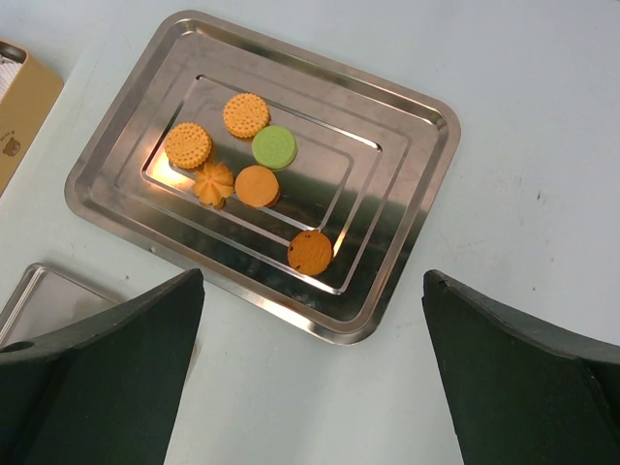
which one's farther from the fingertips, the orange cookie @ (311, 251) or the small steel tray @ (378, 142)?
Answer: the small steel tray
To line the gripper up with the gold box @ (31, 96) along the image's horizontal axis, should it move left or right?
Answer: left
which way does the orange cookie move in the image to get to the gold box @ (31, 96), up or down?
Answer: up
